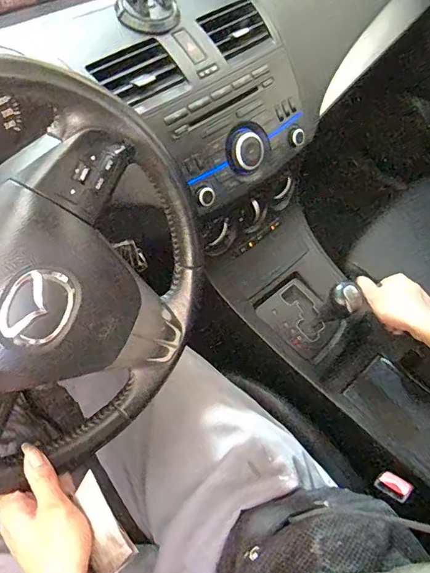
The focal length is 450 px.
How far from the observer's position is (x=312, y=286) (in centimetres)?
74.2

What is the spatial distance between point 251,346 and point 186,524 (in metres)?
0.27

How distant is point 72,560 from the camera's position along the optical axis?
0.38m

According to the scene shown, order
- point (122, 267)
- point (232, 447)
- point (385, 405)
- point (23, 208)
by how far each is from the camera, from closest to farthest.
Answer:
point (23, 208)
point (122, 267)
point (232, 447)
point (385, 405)

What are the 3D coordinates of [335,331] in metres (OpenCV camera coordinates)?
(0.192, 0.071, 0.712)

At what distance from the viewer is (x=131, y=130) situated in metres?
0.38

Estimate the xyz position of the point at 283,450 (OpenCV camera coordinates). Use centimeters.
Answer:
(8.6, 20.7, 56.5)

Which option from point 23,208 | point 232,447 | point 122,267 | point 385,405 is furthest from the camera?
point 385,405

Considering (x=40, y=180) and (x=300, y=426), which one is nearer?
(x=40, y=180)

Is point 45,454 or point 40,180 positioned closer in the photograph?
point 40,180

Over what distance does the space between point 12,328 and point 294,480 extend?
37.9 centimetres

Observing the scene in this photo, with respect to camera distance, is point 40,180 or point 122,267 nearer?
point 40,180

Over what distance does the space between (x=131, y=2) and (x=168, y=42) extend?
2.69 inches

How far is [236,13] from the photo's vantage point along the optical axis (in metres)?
0.66

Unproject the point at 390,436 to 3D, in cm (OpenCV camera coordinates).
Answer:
(24.5, 20.9, 62.3)

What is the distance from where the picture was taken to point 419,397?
66.5 cm

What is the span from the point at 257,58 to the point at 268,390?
48.0 centimetres

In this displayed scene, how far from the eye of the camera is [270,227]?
2.374 feet

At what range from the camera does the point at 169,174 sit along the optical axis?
1.382 feet

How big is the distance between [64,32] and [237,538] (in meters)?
0.63

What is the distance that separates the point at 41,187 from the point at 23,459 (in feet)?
0.81

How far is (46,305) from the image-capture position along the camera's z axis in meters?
0.37

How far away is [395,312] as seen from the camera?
1.954ft
